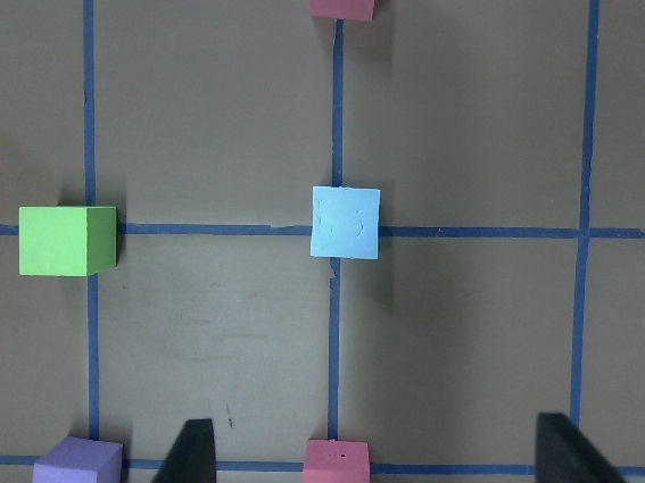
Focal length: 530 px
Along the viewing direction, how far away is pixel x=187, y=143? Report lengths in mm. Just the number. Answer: 512
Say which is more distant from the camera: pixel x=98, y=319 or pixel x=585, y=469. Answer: pixel x=98, y=319
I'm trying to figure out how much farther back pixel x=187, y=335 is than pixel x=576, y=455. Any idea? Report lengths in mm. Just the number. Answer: 405
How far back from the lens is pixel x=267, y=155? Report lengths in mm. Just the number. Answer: 511
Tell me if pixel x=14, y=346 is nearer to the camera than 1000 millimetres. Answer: Yes
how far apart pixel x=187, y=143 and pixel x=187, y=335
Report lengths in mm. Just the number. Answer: 189
